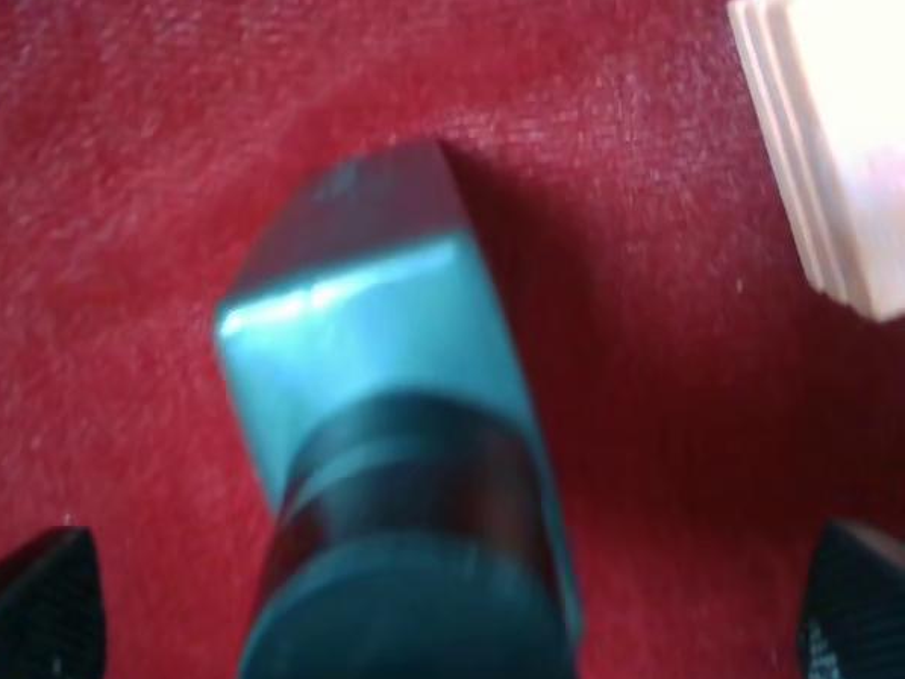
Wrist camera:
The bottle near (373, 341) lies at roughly 11 centimetres from the camera.
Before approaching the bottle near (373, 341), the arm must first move 1 centimetre to the left and 4 centimetres up.
